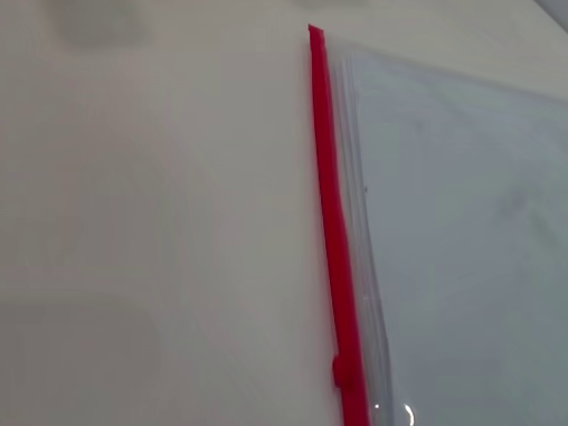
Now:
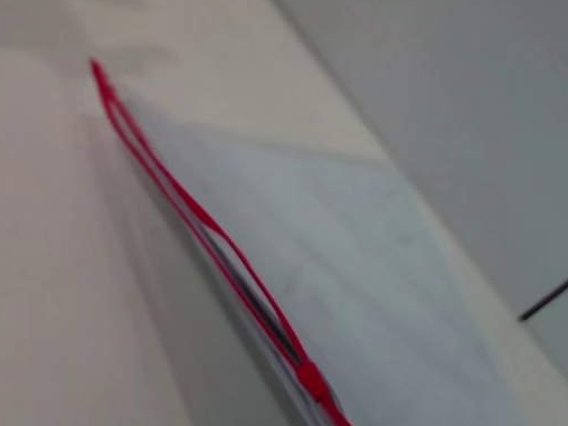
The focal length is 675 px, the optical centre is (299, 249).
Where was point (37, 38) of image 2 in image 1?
[283, 0]
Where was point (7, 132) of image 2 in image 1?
[267, 77]
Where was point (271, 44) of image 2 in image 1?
[487, 1]
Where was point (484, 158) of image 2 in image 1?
out of view
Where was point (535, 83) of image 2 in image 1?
out of view
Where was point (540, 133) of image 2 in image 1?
out of view
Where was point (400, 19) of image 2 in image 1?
out of view
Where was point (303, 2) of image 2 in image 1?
out of view
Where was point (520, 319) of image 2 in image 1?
out of view
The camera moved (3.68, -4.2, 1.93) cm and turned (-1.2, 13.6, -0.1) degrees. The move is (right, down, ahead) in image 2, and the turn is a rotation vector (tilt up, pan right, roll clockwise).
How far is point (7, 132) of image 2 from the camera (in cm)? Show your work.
Same point in image 1: (267, 77)
Lens distortion: small
Without the rotation = (267, 77) rotated by (1.2, -13.6, 0.1) degrees = (101, 54)
Shift in x = 101 - 7 = 94 px
Pixels from centre = 101 - 299 = -198 px
Depth = (focal length * move right - pixels from centre * move ahead) / shift = (675 * 3.68 - (-198) * 1.93) / 94 = (2484 - (-382.14)) / 94 = 2866.14 / 94 = 30.5 cm
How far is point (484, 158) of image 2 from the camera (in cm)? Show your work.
Same point in image 1: out of view, so can't triangulate
Estimated depth: about 44.1 cm
